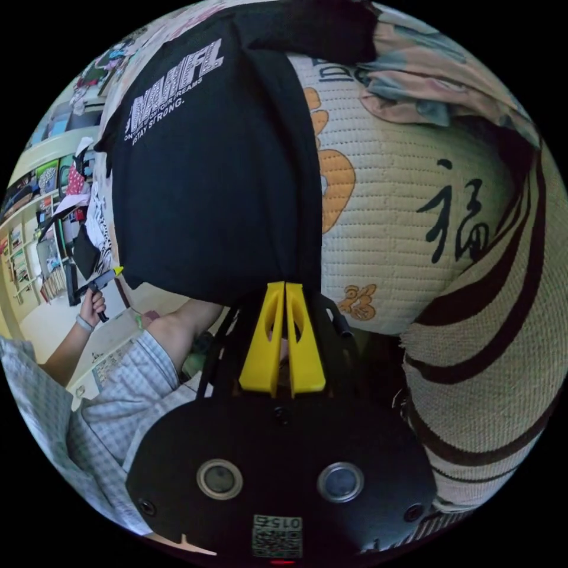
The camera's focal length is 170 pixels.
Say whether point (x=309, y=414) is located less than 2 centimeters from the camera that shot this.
No.
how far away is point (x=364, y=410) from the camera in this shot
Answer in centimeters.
4.4
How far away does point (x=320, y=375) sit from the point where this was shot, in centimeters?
6.2
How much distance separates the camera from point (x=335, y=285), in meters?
0.172
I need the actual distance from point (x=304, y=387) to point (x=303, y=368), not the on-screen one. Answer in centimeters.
0.8
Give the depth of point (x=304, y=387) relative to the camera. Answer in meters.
0.058
